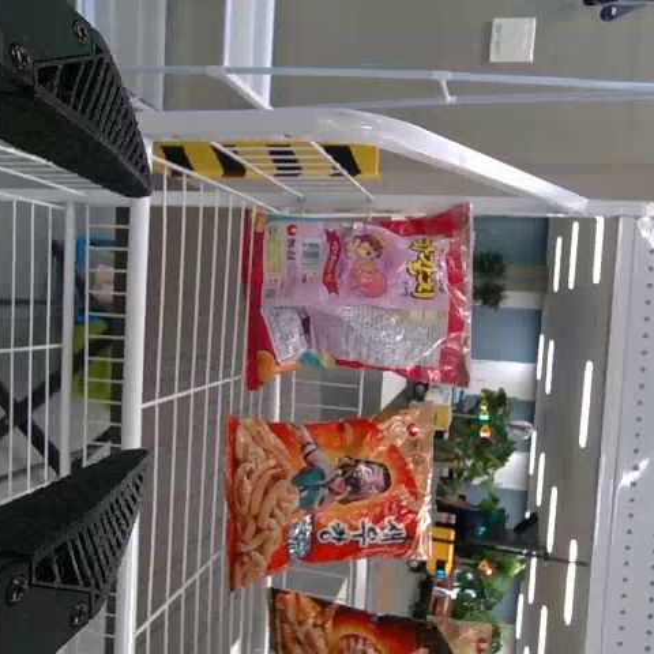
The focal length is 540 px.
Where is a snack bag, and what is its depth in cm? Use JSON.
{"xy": [320, 491], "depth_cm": 50.3}
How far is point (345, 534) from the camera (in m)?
0.531
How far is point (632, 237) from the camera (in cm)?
50.9
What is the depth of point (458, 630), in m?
0.480
